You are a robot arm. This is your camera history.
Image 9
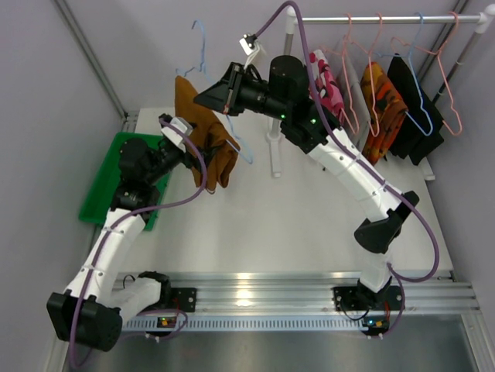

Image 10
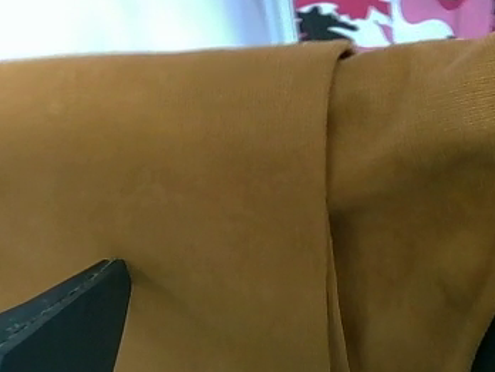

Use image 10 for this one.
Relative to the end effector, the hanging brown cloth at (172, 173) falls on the left.
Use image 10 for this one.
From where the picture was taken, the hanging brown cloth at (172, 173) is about 5.1 inches away.
